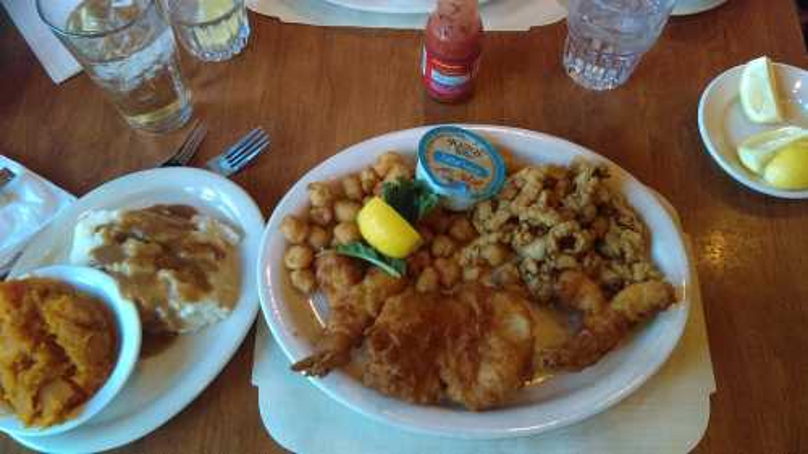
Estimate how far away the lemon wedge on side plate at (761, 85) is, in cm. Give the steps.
Edge pixels: (755, 58), (764, 123)
Actual size ≈ 5.7 cm
Apparent size = √((764 - 755)² + (123 - 58)²) = 66 px
Focal length ≈ 480 px
Depth = focal length × actual size / apparent size = 480 × 5.7 / 66 = 41.5 cm
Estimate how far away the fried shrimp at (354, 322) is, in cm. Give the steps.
Edge pixels: (348, 255), (318, 377)
Actual size ≈ 8.7 cm
Apparent size = √((348 - 318)² + (377 - 255)²) = 126 px
Depth = focal length × actual size / apparent size = 480 × 8.7 / 126 = 33.1 cm
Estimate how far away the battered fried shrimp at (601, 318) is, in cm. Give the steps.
Edge pixels: (547, 368), (664, 279)
Actual size ≈ 10.0 cm
Apparent size = √((664 - 547)² + (368 - 279)²) = 147 px
Depth = focal length × actual size / apparent size = 480 × 10.0 / 147 = 32.7 cm
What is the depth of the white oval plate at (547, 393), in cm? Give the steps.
Edge pixels: (258, 280), (692, 280)
Actual size ≈ 29.7 cm
Apparent size = 692 - 258 = 434 px
Depth = focal length × actual size / apparent size = 480 × 29.7 / 434 = 32.8 cm
